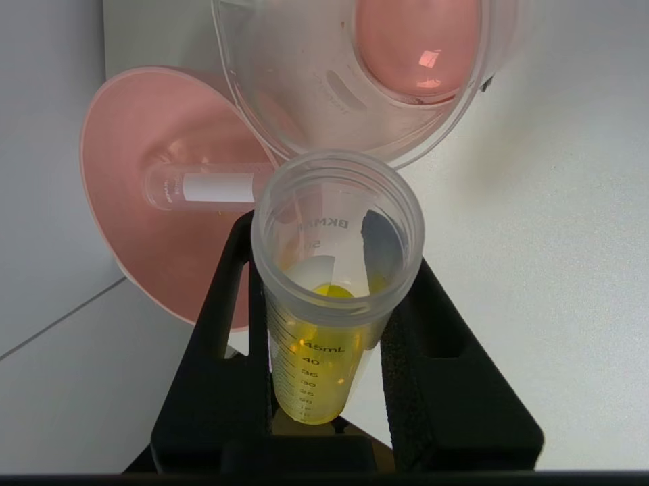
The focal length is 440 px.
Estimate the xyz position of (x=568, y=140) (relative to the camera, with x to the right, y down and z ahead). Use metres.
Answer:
(0.109, -0.046, 0.205)

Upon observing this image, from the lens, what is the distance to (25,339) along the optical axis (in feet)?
1.116

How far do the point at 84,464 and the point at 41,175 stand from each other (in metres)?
0.402

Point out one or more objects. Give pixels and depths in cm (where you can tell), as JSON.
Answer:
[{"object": "beaker", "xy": [367, 74]}, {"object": "pink bowl", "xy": [145, 256], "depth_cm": 27.7}, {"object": "emptied clear tube", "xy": [205, 187]}]

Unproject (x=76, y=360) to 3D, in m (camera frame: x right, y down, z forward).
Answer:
(-0.249, 0.118, 0.415)

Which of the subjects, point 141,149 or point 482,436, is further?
point 141,149

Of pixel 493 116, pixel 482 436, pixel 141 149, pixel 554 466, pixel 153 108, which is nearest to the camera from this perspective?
pixel 482 436

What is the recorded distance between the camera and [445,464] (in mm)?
67

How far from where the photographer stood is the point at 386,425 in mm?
345

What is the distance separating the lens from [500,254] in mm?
244

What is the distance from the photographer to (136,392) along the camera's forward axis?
563mm

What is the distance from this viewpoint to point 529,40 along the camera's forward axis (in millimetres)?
194

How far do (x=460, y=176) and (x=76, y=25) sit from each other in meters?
0.258

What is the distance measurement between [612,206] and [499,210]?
0.154 feet

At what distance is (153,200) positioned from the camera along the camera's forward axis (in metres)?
0.270

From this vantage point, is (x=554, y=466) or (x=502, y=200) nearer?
(x=502, y=200)

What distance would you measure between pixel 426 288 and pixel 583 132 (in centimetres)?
15.1

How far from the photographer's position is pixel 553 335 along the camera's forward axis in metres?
0.252
